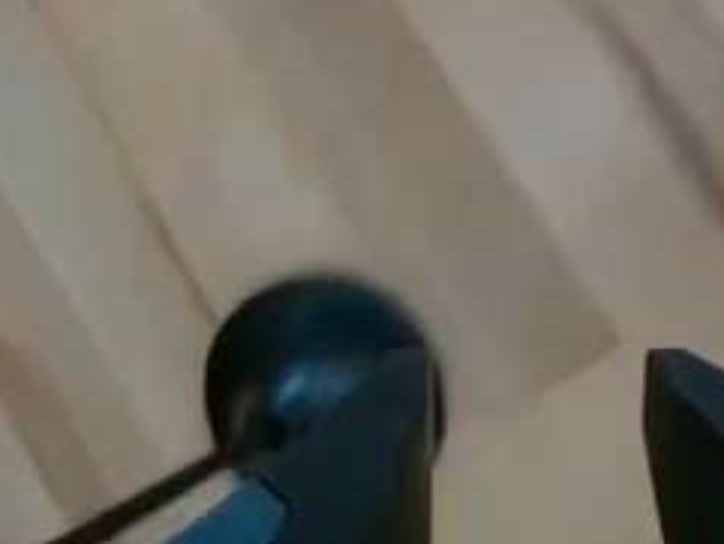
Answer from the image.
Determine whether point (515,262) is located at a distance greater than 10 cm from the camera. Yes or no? yes
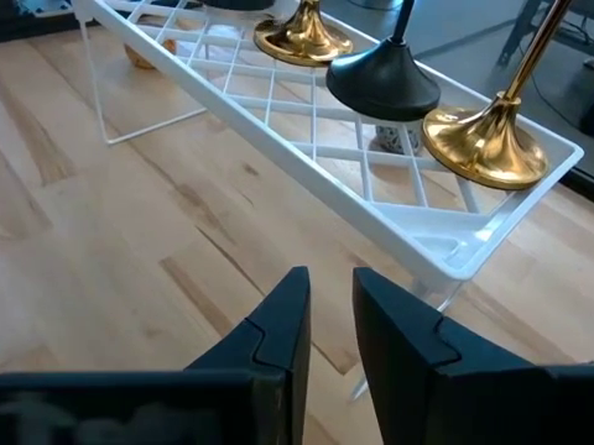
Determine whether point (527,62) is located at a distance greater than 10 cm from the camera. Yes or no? yes
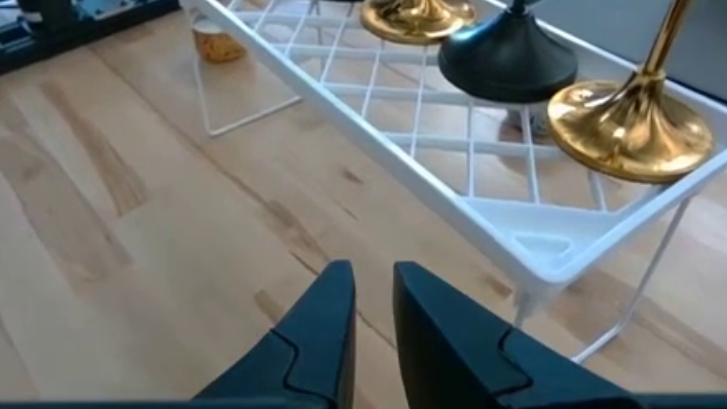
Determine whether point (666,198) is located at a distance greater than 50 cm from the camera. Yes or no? no
